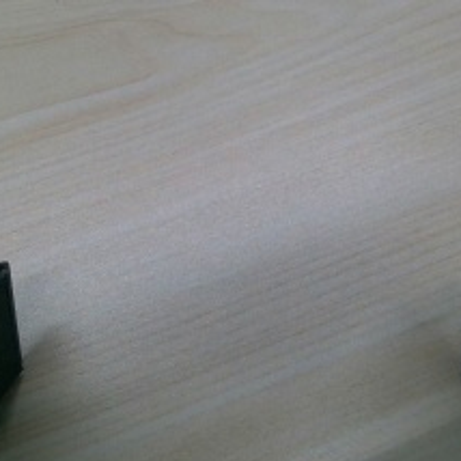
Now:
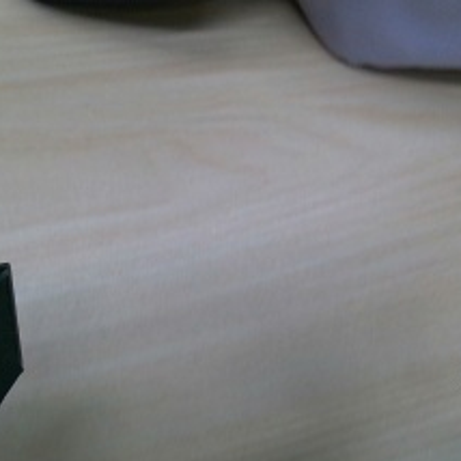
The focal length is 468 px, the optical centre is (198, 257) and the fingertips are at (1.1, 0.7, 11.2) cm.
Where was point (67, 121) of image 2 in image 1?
[38, 17]
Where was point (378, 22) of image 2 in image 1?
out of view
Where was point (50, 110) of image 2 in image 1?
[19, 10]
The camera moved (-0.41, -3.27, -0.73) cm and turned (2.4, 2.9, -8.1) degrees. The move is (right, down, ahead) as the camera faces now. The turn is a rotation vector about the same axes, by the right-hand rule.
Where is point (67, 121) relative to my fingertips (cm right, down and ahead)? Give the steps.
Same point in image 1: (38, 17)
Lens distortion: small
With the camera's turn undone = (38, 17) rotated by (-2.4, -2.9, 8.1) degrees = (49, 16)
Shift in y = 16 − 121 = -105 px
Pixels from centre = 16 − 257 = -241 px
Depth = (focal length × move down − pixels from centre × move ahead) / shift = (468 × (-3.27) − (-241) × (-0.73)) / (-105) = (-1530.36 − 175.93) / (-105) = -1706.29 / (-105) = 16.3 cm
Right of the camera = (x − centre x) × depth / focal length = (67 − 198) × 16.3 / 468 = -4.6 cm
Down from the camera = (y − centre y) × depth / focal length = (121 − 257) × 16.3 / 468 = -4.7 cm
Offset = (right, down, depth) − fingertips = (-4.6, -4.7, 16.3) − (1.1, 0.7, 11.2) = (-5.7, -5.4, 5.1) cm
Is that point where the fingertips would close? no
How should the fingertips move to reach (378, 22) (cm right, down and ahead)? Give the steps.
Same point in image 1: out of view, so can't triangulate
Depth by eye ≈ 18.0 cm
Right of the camera = (x − centre x) × depth / focal length = (378 − 198) × 18.0 / 468 = 6.9 cm
Down from the camera = (y − centre y) × depth / focal length = (22 − 257) × 18.0 / 468 = -9.0 cm
Offset = (right, down, depth) − fingertips = (6.9, -9.0, 18.0) − (1.1, 0.7, 11.2) = (5.8, -9.7, 6.8) cm
Is that point where the fingertips would close? no
